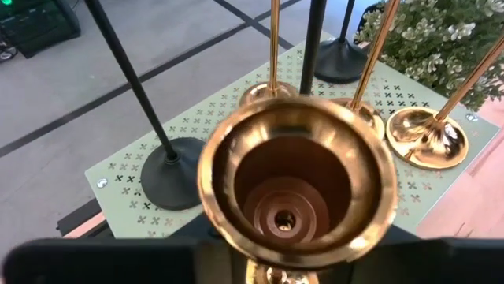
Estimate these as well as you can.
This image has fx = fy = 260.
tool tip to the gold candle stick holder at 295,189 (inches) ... 1.0
